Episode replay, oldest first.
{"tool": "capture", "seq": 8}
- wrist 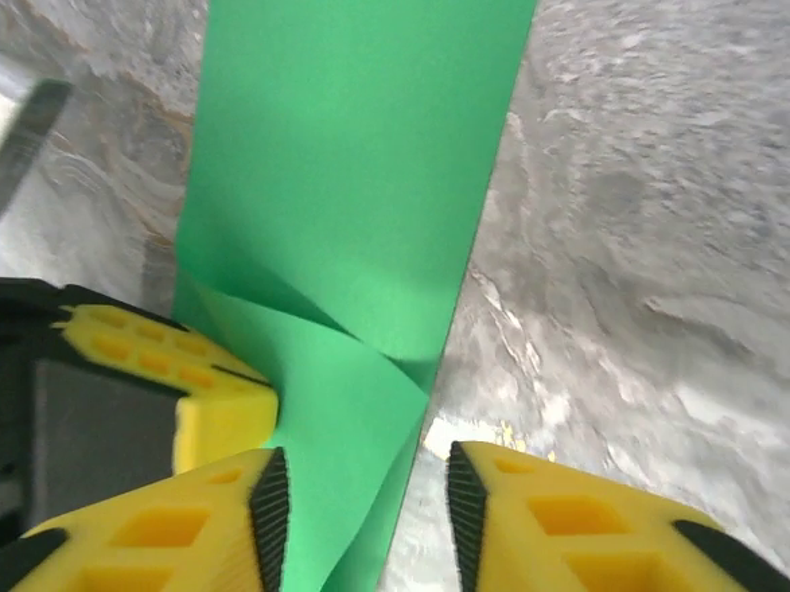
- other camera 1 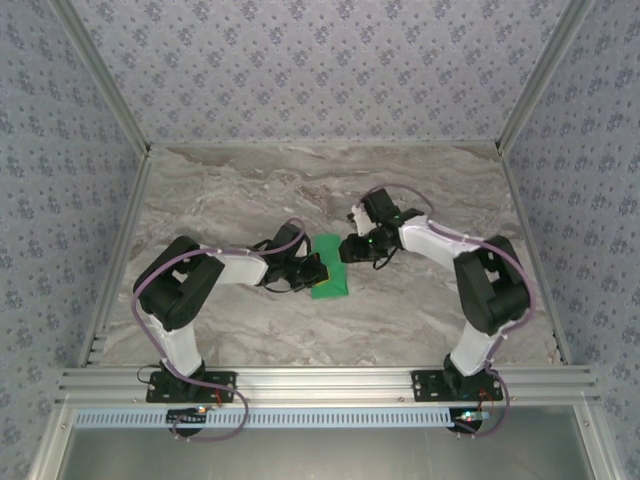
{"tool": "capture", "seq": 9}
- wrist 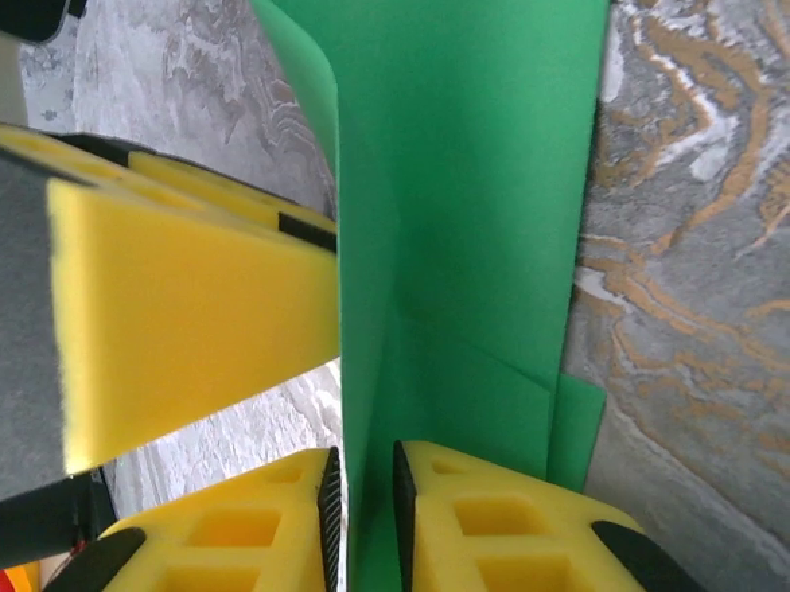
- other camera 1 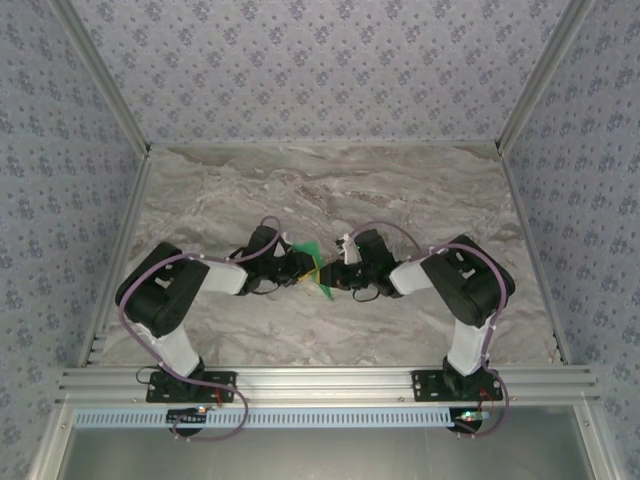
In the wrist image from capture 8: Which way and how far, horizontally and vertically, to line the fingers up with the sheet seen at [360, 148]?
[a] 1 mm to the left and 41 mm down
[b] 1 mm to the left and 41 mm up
b
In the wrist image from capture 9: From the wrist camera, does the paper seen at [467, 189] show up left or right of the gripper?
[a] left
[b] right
b
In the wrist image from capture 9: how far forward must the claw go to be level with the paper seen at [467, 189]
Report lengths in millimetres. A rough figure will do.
17 mm.
